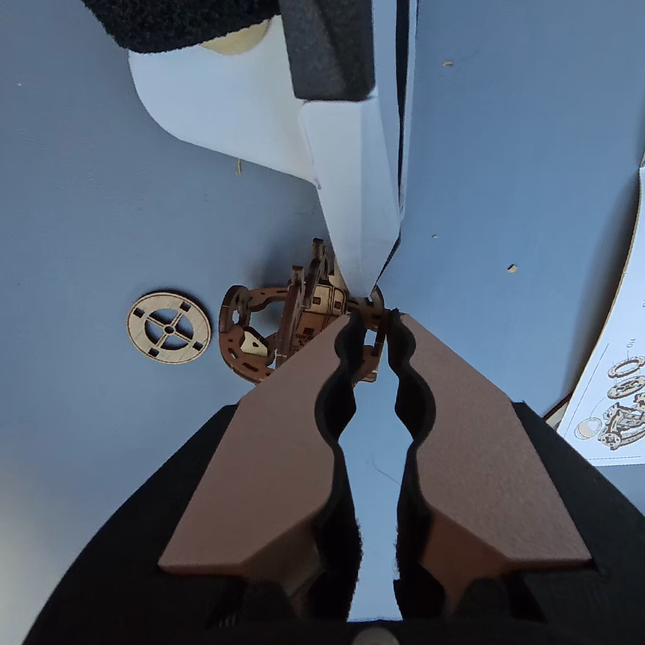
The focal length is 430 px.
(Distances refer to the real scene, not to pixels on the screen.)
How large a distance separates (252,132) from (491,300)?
119mm

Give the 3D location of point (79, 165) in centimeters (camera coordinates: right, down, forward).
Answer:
(-7.5, -4.9, 15.7)

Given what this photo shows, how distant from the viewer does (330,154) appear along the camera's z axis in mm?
93

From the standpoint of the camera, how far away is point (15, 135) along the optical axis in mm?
154

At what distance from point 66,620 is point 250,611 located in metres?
0.02

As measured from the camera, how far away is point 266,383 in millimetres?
103

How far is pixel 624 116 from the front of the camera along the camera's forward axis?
151mm

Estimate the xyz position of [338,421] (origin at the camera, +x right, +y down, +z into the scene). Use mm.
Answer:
(5, 24, 102)

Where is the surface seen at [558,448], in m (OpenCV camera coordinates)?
(0.046, 0.024, 0.076)

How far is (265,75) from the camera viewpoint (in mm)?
96

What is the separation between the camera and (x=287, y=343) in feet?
0.47

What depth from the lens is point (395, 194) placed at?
0.349 ft

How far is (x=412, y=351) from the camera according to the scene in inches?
4.30

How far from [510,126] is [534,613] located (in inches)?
6.04

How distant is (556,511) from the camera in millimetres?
64
